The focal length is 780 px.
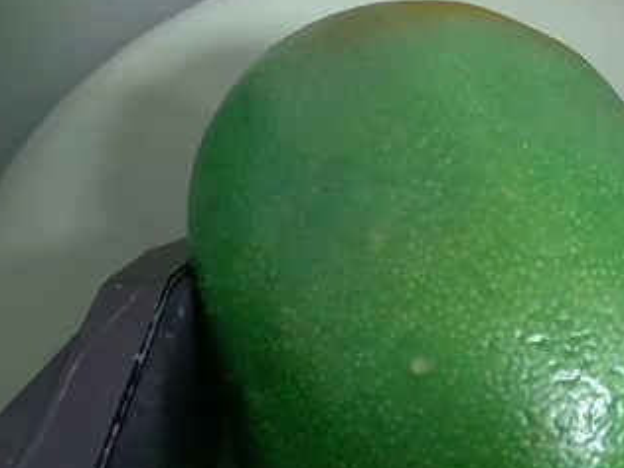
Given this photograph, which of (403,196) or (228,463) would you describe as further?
(228,463)

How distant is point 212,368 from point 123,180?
35 mm

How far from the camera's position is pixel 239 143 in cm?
8.3

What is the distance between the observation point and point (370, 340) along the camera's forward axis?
2.66 inches

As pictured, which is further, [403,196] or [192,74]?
[192,74]

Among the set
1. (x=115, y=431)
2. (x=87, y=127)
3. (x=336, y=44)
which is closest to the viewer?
(x=115, y=431)

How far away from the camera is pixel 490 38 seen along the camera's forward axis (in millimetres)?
84

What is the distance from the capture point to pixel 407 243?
0.069 metres

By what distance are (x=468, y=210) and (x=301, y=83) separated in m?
0.024

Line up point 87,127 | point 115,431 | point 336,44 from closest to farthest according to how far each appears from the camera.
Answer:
point 115,431 → point 336,44 → point 87,127

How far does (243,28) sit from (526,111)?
0.060 metres

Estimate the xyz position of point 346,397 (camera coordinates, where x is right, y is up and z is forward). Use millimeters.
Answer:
(3, -14, 68)

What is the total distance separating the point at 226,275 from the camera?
7.7 cm

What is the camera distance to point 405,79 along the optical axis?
0.078m

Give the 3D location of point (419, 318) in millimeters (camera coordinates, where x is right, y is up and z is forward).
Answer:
(9, -7, 67)

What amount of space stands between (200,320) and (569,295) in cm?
3.7

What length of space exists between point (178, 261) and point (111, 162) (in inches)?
1.15

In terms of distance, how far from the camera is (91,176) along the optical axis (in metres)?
0.106

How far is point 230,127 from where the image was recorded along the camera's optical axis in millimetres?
87

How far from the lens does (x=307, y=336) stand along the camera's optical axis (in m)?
0.070

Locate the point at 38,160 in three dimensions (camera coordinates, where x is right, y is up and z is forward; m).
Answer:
(-0.036, 0.010, 0.105)

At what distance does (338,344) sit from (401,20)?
1.54 inches

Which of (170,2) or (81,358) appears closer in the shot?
(81,358)
